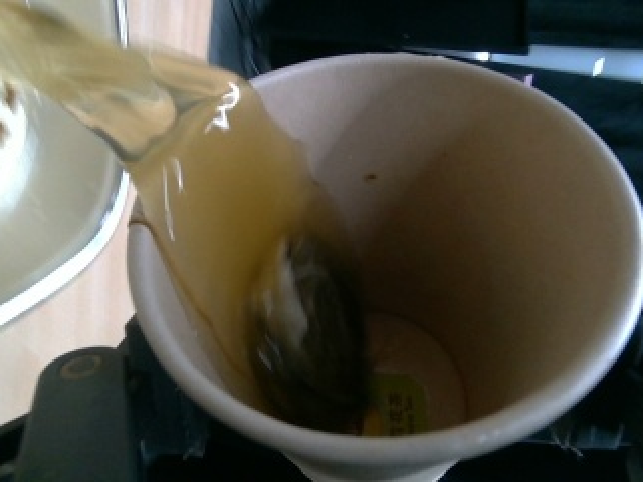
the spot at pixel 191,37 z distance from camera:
0.39 m.
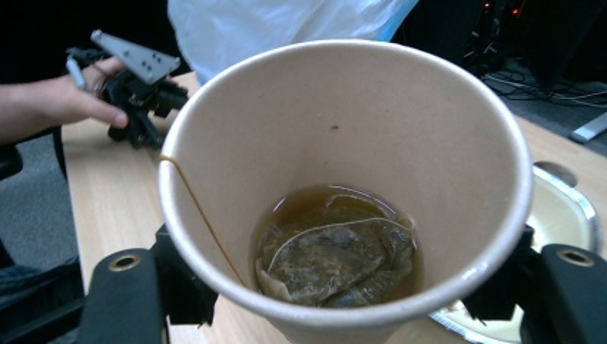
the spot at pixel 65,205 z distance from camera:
1.24 m.
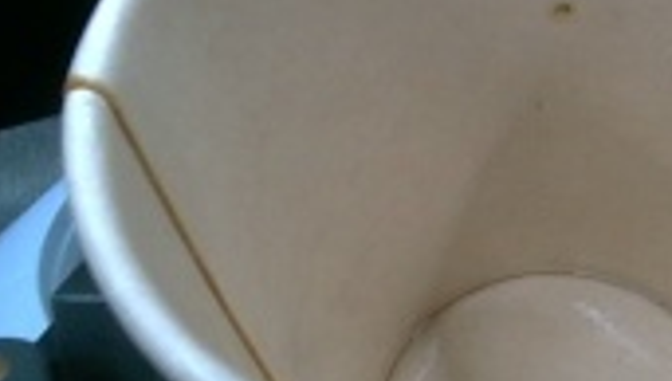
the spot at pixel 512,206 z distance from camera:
0.14 m.
